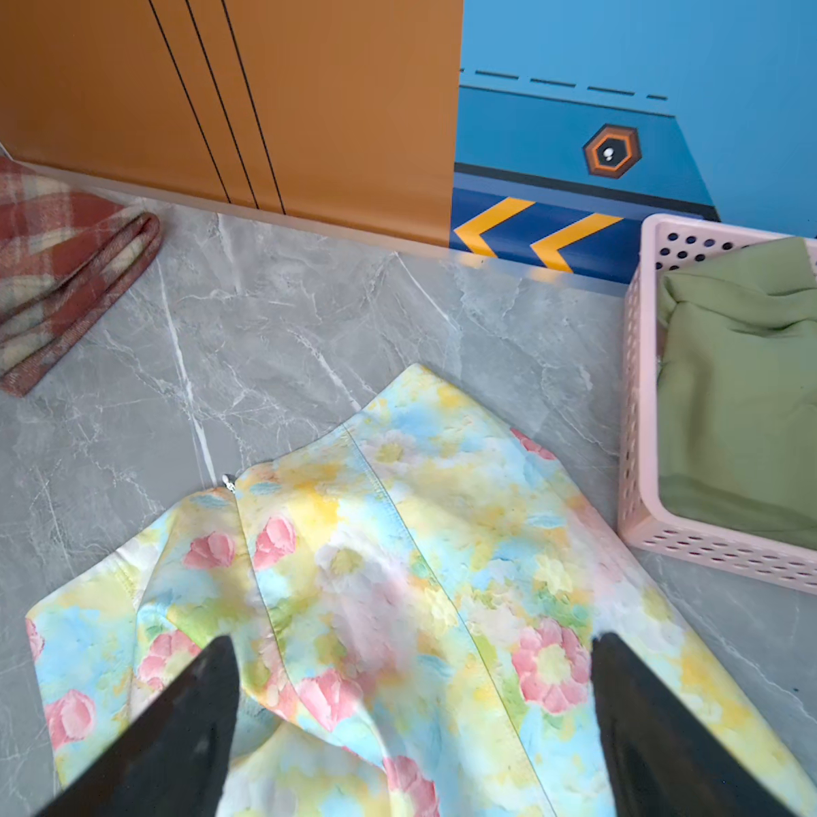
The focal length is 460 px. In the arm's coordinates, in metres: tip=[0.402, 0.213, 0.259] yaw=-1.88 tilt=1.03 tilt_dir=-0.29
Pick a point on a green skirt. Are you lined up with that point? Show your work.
Green skirt: at (781, 397)
Where the gripper would land if lowered vertically: (422, 687)
Gap right in the image: about 0.260 m
Gap up in the image: about 0.163 m
Image right, in the arm's axes = (cos(yaw), sin(yaw)) = (cos(-1.88), sin(-1.88)) = (-0.304, -0.953)
Image up, in the arm's axes = (-sin(yaw), cos(yaw)) = (0.953, -0.304)
Move = gap right * image right + gap up * image up = 0.260 * (-0.304, -0.953) + 0.163 * (0.953, -0.304) = (0.076, -0.297) m
Goal = tip + move = (0.402, 0.213) + (0.076, -0.297) = (0.478, -0.084) m
Distance to move = sqrt(0.076^2 + (-0.297)^2) = 0.307 m
Lined up (within 0.02 m)? 0.307 >= 0.02, so no
